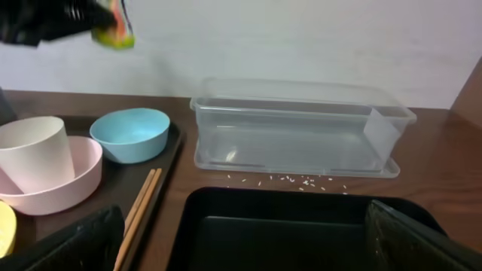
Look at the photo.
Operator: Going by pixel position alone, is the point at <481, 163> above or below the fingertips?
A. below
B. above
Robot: B
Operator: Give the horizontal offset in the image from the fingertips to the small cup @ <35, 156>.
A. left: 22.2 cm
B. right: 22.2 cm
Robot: A
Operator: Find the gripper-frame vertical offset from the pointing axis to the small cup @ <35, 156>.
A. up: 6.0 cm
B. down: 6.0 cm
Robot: B
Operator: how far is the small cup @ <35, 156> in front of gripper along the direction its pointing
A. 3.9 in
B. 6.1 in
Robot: B
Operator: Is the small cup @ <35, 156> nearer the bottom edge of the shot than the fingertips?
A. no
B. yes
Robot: A
